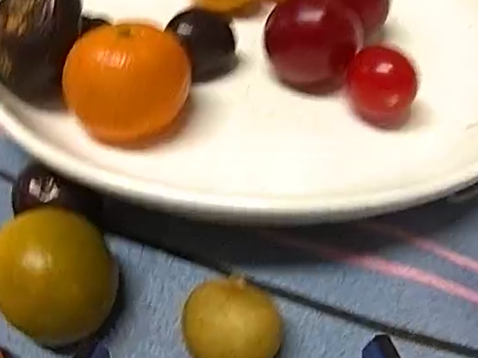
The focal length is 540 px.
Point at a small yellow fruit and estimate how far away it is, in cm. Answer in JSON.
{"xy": [232, 328], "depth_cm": 13.2}
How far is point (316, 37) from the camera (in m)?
0.191
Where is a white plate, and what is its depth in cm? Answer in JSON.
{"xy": [472, 131], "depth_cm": 19.1}
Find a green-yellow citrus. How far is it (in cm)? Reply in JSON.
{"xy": [50, 274], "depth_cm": 13.5}
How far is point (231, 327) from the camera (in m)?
0.132
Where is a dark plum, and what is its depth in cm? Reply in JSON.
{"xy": [41, 192], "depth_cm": 16.4}
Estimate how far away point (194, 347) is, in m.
0.136
